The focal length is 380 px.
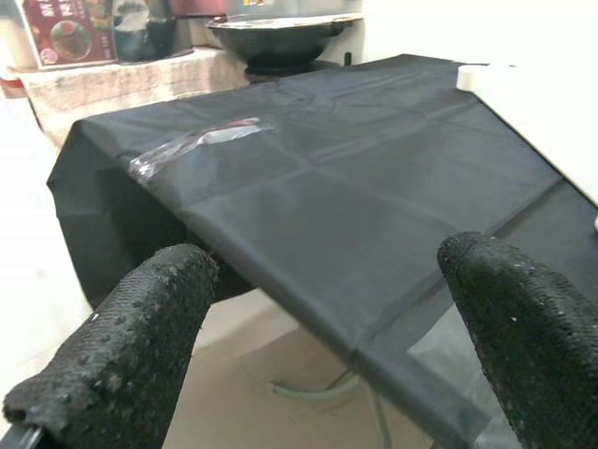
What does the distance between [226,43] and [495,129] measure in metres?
0.756

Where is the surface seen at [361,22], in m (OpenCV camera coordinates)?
(0.170, -0.577, 1.086)

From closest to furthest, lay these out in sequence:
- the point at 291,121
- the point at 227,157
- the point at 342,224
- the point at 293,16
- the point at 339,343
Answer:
the point at 339,343 → the point at 342,224 → the point at 227,157 → the point at 291,121 → the point at 293,16

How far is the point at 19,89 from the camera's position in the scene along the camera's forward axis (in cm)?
91.1

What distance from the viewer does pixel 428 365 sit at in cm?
19.8

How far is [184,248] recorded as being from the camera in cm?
9.2

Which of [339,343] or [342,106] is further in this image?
[342,106]

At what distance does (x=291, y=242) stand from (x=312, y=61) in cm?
92.3

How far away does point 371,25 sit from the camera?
3.502ft

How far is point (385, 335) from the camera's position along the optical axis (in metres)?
0.215

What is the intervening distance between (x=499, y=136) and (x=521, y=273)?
467 millimetres

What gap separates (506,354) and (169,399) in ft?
0.219

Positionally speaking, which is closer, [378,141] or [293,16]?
[378,141]

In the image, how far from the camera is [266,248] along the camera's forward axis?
0.944 feet

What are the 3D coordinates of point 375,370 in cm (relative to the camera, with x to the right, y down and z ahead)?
(3.9, 7.9, 20.3)

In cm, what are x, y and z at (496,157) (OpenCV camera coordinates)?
(21.5, -7.4, 41.9)

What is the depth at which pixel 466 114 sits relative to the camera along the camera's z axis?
21.63 inches

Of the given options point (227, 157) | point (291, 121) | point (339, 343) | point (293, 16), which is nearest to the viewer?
point (339, 343)

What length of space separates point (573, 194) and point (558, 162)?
6.9 centimetres

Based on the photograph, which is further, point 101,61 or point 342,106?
point 101,61

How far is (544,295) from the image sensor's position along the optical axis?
68 mm

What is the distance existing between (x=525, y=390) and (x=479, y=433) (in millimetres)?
121

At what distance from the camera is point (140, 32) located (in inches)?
40.58
